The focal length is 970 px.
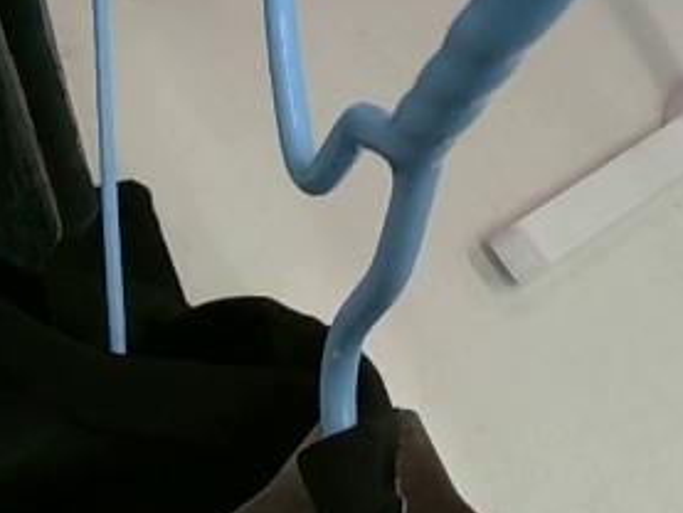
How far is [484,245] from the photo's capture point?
1.674 ft

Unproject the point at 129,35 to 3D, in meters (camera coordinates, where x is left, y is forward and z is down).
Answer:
(0.101, 0.477, -0.105)

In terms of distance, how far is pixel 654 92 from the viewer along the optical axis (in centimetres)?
57.6

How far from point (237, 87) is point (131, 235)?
101 mm

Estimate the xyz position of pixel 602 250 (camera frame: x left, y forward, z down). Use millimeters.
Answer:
(-146, 533, -3)

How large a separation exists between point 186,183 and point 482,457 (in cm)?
19.7

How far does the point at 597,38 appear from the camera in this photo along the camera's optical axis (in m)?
0.574

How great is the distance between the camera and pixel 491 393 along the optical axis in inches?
19.16

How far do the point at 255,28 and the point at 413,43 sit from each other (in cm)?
8.7

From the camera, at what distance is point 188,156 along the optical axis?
0.470 meters

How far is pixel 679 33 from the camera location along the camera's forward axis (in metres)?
0.596

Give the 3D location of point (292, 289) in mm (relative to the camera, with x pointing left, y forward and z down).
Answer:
(23, 468, 16)

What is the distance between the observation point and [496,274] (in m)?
0.507

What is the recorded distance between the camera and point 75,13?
1.545ft

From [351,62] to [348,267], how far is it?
4.38 inches

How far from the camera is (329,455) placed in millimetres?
116

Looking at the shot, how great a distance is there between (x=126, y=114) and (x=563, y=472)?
0.279 metres
